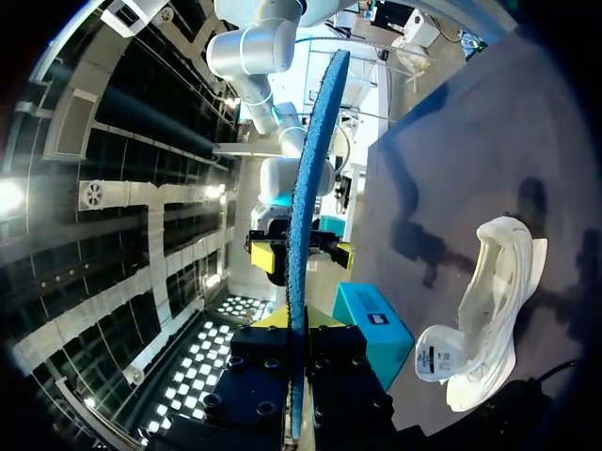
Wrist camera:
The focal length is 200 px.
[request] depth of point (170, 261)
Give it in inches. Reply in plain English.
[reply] From the lens, point (170, 261) is about 184.6in away.
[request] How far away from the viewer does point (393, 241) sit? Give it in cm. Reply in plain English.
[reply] In camera coordinates, point (393, 241) has a depth of 60.1cm.
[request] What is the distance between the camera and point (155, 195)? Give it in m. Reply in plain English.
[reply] Point (155, 195) lies at roughly 3.930m from the camera.
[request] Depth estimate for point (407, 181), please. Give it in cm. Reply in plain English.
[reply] From where the picture was taken, point (407, 181) is about 53.6cm away.
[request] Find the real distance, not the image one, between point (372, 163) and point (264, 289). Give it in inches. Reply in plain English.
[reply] The segment joining point (372, 163) and point (264, 289) has a length of 298.8in.
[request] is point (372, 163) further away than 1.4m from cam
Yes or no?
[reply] No.
